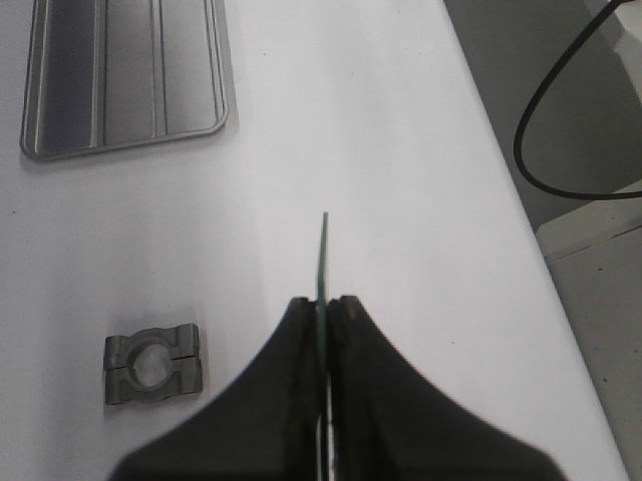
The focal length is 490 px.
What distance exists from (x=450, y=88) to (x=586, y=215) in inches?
16.97

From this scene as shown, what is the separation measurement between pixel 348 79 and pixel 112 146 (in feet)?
0.572

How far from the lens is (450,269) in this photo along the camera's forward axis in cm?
30.8

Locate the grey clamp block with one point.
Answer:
[153, 366]

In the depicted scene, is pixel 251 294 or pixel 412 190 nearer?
pixel 251 294

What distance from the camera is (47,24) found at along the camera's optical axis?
39.0 centimetres

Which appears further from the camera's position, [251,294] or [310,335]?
[251,294]

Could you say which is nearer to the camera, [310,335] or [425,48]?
[310,335]

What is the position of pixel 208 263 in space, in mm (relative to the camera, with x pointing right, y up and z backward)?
(-72, -27, -314)

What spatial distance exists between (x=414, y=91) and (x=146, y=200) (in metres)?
0.204

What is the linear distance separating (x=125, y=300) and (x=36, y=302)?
55 millimetres

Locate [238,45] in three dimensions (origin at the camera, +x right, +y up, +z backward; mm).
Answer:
(-65, 135, -383)

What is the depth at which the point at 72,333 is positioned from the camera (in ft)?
0.980

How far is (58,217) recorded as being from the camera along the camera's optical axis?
0.329 metres

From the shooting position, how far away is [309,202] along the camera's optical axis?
32.9cm

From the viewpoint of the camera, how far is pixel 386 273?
1.012ft

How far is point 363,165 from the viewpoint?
33.8cm

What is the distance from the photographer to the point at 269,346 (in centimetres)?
8.9
